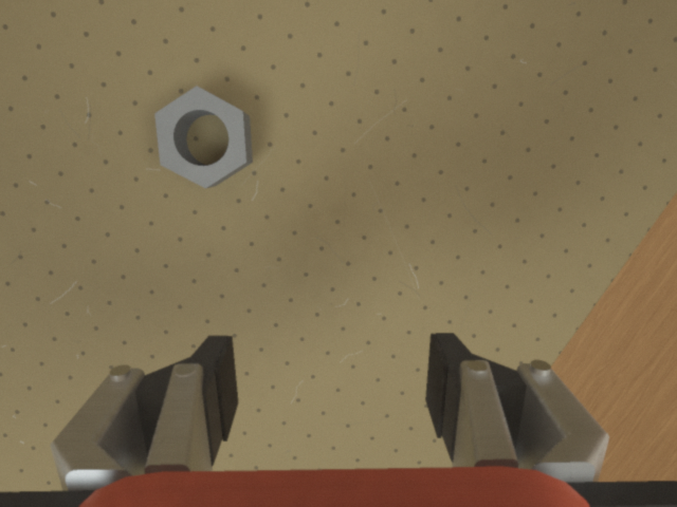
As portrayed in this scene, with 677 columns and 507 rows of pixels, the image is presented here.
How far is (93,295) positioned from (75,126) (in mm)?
71

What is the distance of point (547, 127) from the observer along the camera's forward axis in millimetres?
186

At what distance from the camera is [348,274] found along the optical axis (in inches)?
7.68

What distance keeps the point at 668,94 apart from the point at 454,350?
0.157m

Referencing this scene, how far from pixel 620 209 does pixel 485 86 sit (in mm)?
82

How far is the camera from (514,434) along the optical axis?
107 millimetres

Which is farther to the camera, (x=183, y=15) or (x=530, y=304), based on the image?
(x=530, y=304)

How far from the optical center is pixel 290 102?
180 mm

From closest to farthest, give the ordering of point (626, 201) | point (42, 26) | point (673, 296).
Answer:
point (42, 26)
point (626, 201)
point (673, 296)

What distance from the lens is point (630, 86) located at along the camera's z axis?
184 millimetres

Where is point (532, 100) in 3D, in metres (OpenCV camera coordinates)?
(0.080, -0.063, 0.184)

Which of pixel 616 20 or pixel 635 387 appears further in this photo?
pixel 635 387

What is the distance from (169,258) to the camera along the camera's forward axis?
0.190m

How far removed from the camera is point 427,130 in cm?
18.4

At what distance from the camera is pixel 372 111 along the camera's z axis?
7.17 inches

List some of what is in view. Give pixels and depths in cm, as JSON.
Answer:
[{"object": "nut", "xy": [177, 137], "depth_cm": 16.9}]

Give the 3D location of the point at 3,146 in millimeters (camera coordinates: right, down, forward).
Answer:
(-135, -43, 179)

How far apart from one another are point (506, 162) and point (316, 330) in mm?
110
